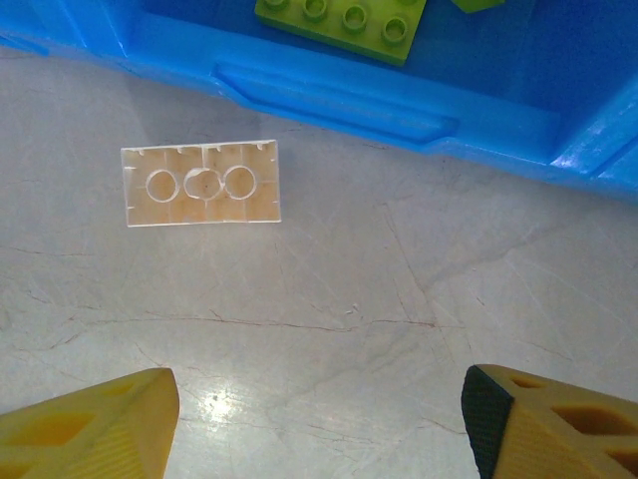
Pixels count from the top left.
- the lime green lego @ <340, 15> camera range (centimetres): 15.0
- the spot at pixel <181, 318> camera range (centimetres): 18.5
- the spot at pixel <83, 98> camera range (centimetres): 17.9
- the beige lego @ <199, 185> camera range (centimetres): 15.6
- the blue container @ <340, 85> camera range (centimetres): 11.4
